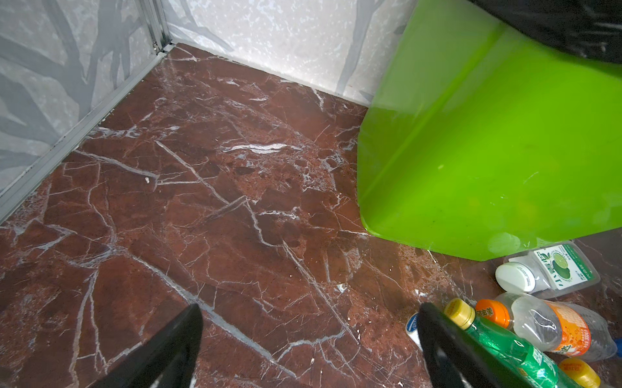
Query: To move the green bottle at <510, 348> away from the middle of the image, do I slide it left or right?
Result: right
Query: Turning the image 90 degrees counterclockwise, in which half would the green bottle at <510, 348> land, top or bottom?
Result: top
Query: If the gripper ignored the item closer to the image's top edge, which of the green bottle at <510, 348> or the white-capped bottle at <549, 271> would it pick?
Result: the green bottle
